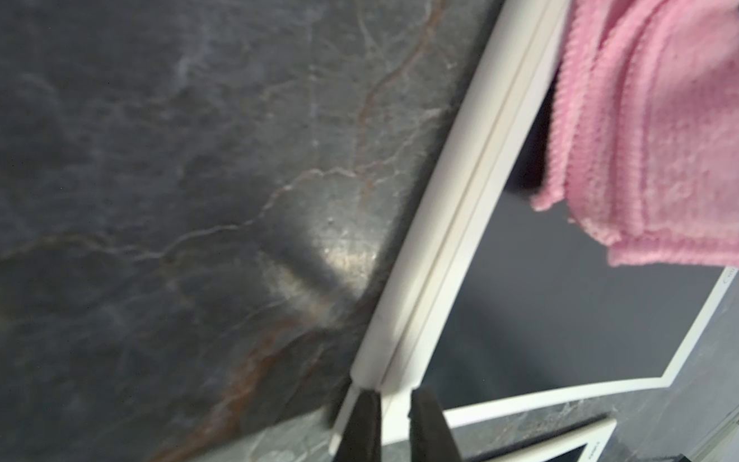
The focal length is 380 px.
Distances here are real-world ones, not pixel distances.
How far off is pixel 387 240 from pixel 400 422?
48 mm

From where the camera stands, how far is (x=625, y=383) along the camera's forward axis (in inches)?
7.54

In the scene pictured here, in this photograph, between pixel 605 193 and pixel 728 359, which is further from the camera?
pixel 728 359

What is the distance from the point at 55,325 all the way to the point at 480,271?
0.09 metres

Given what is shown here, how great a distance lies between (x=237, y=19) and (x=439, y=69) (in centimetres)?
4.0

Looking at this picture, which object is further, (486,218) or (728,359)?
(728,359)

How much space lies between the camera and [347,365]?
100mm

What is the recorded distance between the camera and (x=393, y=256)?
0.302 feet

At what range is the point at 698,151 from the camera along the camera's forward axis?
0.08 meters

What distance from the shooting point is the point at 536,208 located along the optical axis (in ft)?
0.31

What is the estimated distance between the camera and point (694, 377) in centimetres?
29.0

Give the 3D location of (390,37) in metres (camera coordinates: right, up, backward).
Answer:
(0.004, 0.035, -0.069)

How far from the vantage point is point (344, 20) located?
0.210 ft

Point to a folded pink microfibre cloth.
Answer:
(688,127)

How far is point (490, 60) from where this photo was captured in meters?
0.08

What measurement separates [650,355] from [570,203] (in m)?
0.15

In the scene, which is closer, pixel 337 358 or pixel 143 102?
pixel 143 102

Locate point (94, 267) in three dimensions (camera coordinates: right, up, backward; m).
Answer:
(-0.044, -0.005, -0.063)
